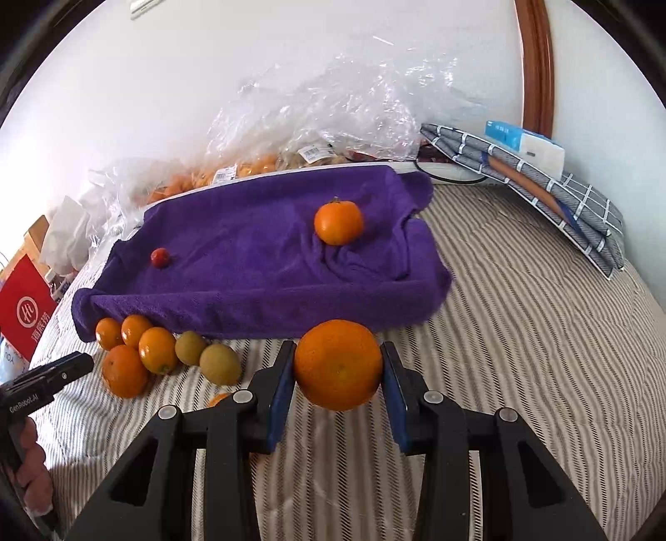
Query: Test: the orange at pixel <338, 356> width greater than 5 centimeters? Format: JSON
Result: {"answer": false}
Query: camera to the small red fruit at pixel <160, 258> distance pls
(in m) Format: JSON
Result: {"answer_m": 0.234}
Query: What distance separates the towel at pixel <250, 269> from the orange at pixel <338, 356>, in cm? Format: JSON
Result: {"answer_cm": 14.7}
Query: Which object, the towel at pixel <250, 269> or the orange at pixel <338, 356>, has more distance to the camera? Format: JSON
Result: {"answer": "towel"}
